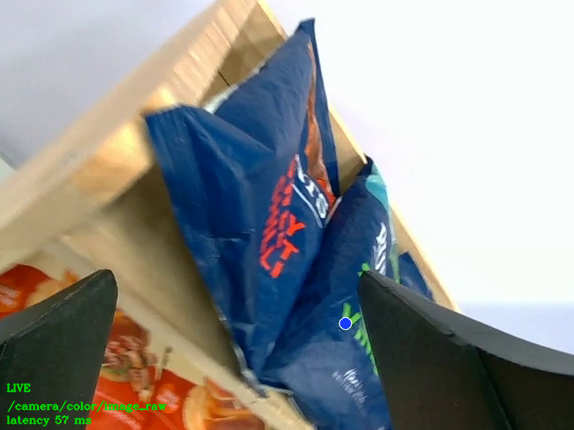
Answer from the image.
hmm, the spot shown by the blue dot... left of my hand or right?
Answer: Right.
